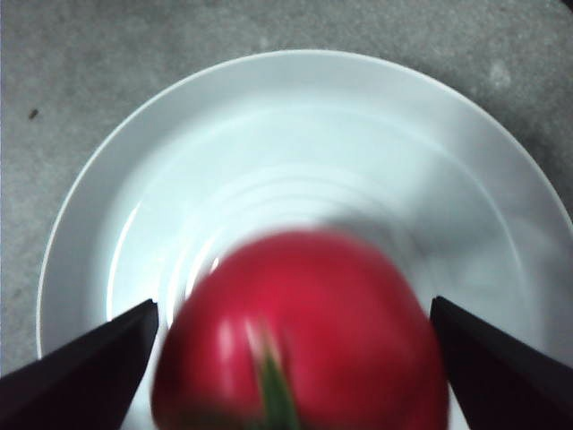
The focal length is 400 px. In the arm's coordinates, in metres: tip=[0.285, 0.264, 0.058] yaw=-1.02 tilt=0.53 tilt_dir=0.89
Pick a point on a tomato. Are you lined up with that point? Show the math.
Tomato: at (304, 331)
Going straight down, the gripper lands at: (296, 310)
Error right in the picture ≈ 0.008 m
Error up in the picture ≈ 0.000 m
Picture right, in the arm's axes = (cos(yaw), sin(yaw)) = (cos(-1.02), sin(-1.02)) = (0.523, -0.852)
Picture up, in the arm's axes = (-sin(yaw), cos(yaw)) = (0.852, 0.523)
Move = error right * picture right + error up * picture up = 0.008 * (0.523, -0.852) + 0.000 * (0.852, 0.523) = (0.004, -0.007) m
New position = tip + move = (0.285, 0.264) + (0.004, -0.007) = (0.289, 0.257) m
Length of the move = sqrt(0.004^2 + (-0.007)^2) = 0.008 m
Lined up (within 0.02 m)? 0.008 < 0.02, so yes
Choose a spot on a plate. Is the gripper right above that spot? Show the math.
Plate: at (295, 133)
Going straight down, the gripper lands at: (296, 310)
Error right in the picture ≈ -0.005 m
Error up in the picture ≈ 0.063 m
Picture right, in the arm's axes = (cos(yaw), sin(yaw)) = (cos(-1.02), sin(-1.02)) = (0.523, -0.852)
Picture up, in the arm's axes = (-sin(yaw), cos(yaw)) = (0.852, 0.523)
Move = error right * picture right + error up * picture up = -0.005 * (0.523, -0.852) + 0.063 * (0.852, 0.523) = (0.051, 0.037) m
New position = tip + move = (0.285, 0.264) + (0.051, 0.037) = (0.336, 0.301) m
Length of the move = sqrt(0.051^2 + 0.037^2) = 0.063 m
Lined up (within 0.02 m)? 0.063 >= 0.02, so no
